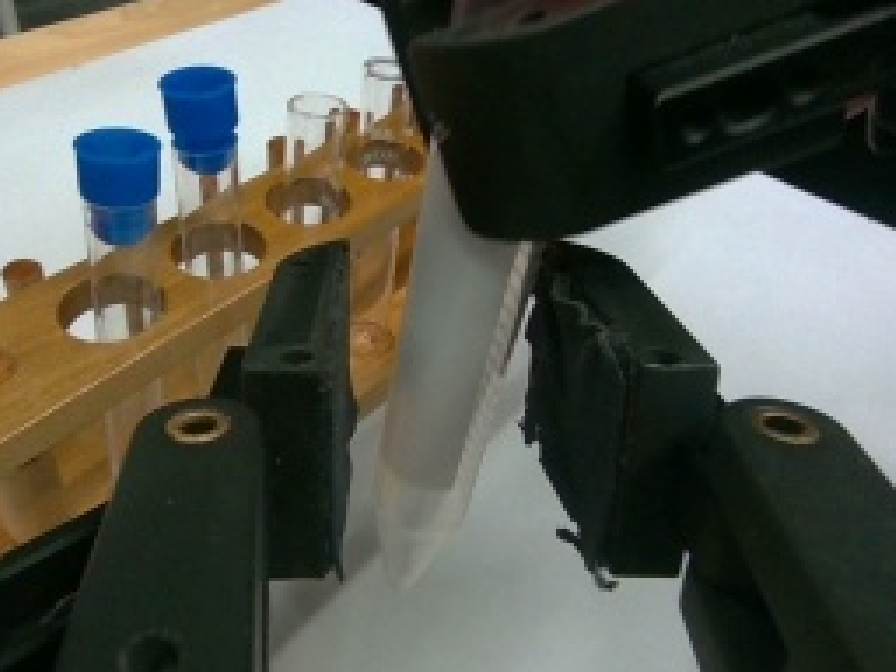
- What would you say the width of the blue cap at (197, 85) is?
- about 1.4 centimeters
